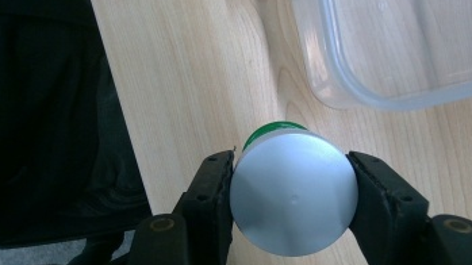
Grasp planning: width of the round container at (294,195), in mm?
I'd say 39 mm.

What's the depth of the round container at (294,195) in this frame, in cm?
8.8 cm.

